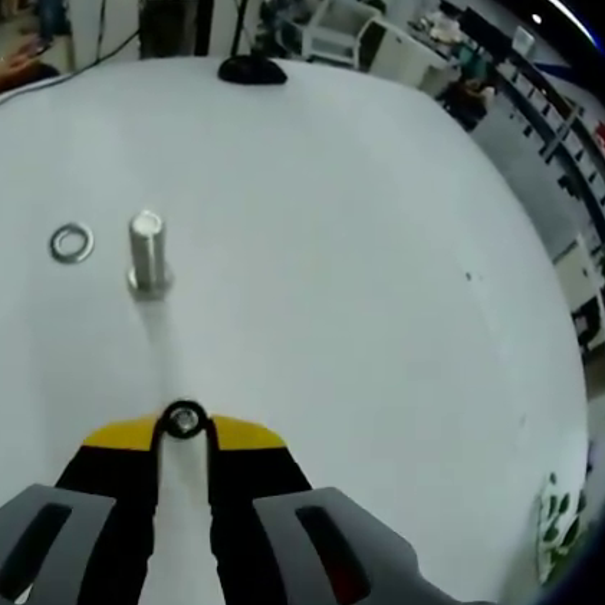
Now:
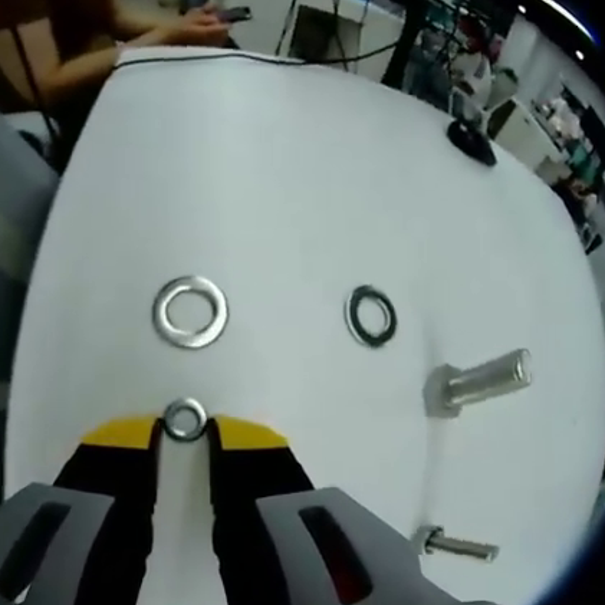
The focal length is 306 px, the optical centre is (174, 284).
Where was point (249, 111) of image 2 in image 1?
[16, 138]
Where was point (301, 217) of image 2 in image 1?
[32, 200]
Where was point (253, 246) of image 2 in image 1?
[0, 229]
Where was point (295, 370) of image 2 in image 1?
[21, 291]
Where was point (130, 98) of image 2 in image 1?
out of view
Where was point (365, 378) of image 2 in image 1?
[72, 284]
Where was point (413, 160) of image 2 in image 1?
[158, 113]
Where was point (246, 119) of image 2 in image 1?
[12, 146]
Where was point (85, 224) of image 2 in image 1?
out of view
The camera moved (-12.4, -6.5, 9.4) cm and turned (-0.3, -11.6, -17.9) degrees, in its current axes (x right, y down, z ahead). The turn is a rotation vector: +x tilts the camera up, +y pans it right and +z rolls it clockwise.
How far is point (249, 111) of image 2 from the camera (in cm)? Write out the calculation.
Match in image 1: (16, 138)
Lens distortion: too large to triangulate
Estimated depth: about 22.0 cm
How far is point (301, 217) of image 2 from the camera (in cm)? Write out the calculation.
Match in image 1: (32, 200)
Lens distortion: too large to triangulate
Estimated depth: about 17.1 cm
